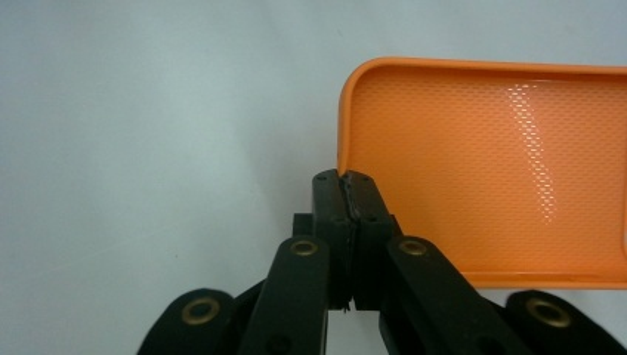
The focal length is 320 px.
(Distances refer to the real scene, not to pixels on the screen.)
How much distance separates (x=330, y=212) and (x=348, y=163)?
26 millimetres

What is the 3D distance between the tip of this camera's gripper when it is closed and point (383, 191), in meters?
0.02

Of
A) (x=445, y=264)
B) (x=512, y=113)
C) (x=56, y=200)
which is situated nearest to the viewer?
(x=445, y=264)

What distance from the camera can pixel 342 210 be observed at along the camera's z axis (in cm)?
7.6

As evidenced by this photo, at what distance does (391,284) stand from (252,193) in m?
0.10

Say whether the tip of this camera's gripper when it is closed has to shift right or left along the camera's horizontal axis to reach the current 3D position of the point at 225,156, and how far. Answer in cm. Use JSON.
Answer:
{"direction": "left", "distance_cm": 5.0}

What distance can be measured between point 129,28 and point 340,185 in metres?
0.15

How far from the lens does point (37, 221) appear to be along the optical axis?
132 mm

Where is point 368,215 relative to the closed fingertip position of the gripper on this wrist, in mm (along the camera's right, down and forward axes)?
(4, 2, -39)

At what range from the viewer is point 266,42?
0.569 feet

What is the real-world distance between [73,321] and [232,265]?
6.3cm

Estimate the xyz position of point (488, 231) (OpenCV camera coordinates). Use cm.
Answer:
(5.5, 1.7, 10.0)

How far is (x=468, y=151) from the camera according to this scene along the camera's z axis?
0.10 metres

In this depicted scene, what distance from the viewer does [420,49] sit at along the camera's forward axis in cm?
18.9

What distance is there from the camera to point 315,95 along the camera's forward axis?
0.556 feet

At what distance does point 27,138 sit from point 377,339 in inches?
7.02

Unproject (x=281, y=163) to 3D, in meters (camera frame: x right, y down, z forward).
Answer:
(-0.015, -0.006, 0.156)

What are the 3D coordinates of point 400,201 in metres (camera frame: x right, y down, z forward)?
(0.027, 0.008, 0.099)

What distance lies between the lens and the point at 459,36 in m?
0.20

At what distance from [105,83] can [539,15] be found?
0.27 m

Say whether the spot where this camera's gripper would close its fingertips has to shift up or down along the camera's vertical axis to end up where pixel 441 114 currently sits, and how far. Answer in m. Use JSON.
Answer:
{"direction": "up", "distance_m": 0.025}

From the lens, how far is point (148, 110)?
15.3 centimetres

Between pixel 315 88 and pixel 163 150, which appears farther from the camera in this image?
pixel 315 88

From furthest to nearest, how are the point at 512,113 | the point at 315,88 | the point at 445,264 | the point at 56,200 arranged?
the point at 315,88 > the point at 56,200 > the point at 512,113 > the point at 445,264

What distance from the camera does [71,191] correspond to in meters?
0.14

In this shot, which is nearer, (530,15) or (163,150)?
(163,150)
